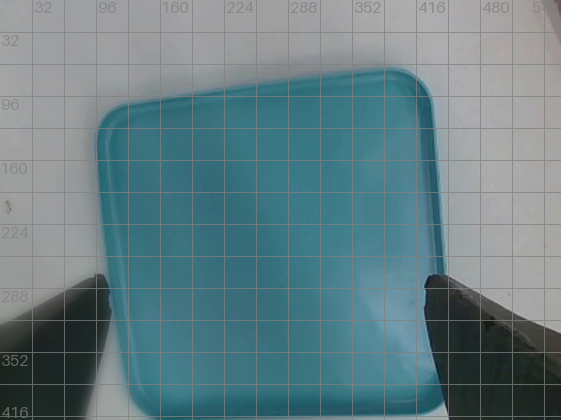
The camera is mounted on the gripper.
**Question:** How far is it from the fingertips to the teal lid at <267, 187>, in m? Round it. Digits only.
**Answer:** 0.15

